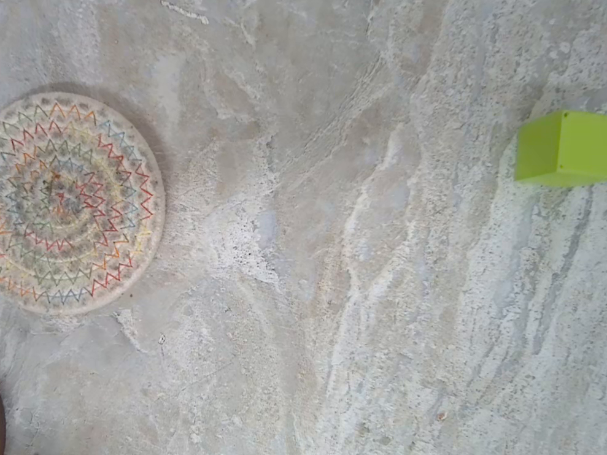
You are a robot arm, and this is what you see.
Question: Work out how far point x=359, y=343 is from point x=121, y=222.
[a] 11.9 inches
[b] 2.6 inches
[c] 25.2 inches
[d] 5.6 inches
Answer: d

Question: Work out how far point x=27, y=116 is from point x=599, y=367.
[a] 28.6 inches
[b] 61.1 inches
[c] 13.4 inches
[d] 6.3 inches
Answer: c

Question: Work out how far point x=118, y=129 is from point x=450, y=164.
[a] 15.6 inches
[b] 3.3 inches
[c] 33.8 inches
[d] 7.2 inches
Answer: d

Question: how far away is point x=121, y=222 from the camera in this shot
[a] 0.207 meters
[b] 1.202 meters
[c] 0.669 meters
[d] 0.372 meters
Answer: a

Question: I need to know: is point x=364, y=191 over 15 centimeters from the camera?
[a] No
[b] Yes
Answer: b

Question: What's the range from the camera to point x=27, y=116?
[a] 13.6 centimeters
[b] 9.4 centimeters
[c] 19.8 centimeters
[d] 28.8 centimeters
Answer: c

